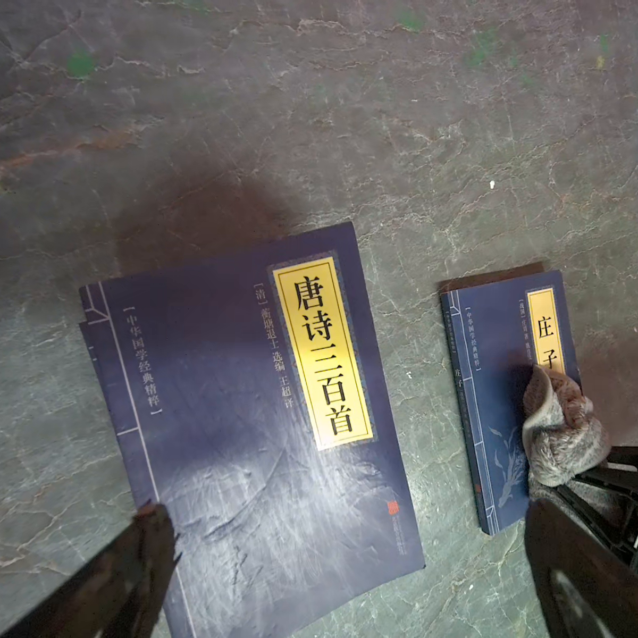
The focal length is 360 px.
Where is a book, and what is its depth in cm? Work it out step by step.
Pixel: (235, 349)
Endpoints: (127, 475), (391, 411)
Apparent size = √((391 - 127)² + (475 - 411)²) = 272 px
Real size ≈ 12.7 cm
Distance from the camera = focal length × real size / apparent size = 360 × 12.7 / 272 = 16.8 cm
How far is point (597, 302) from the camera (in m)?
0.373
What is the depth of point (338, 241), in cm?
16.6
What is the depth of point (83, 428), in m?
0.196
